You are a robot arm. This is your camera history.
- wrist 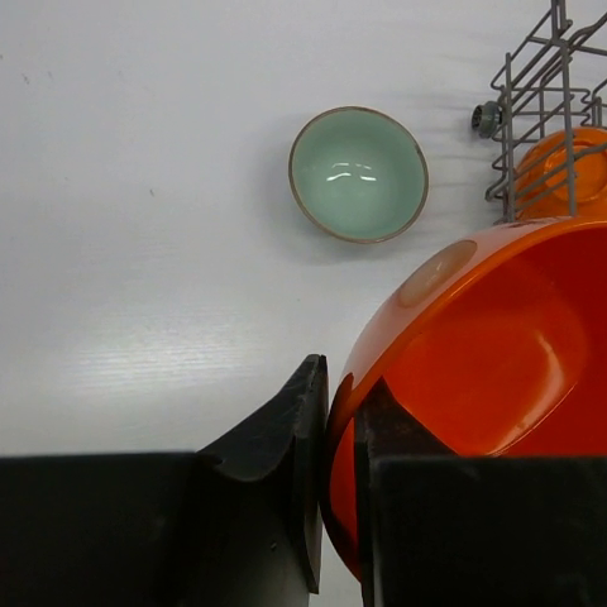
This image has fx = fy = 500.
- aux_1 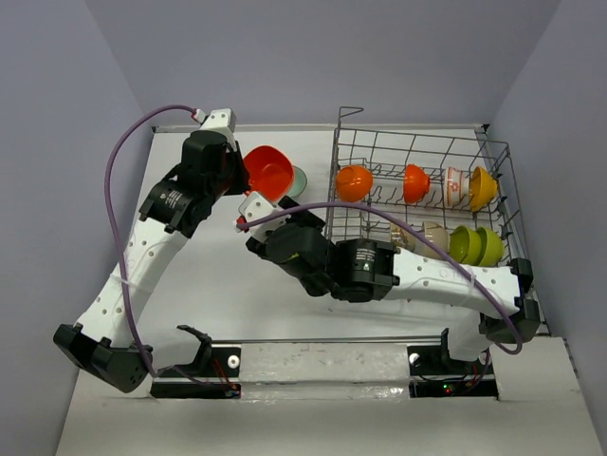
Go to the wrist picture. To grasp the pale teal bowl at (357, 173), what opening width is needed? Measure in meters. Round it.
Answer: 0.12
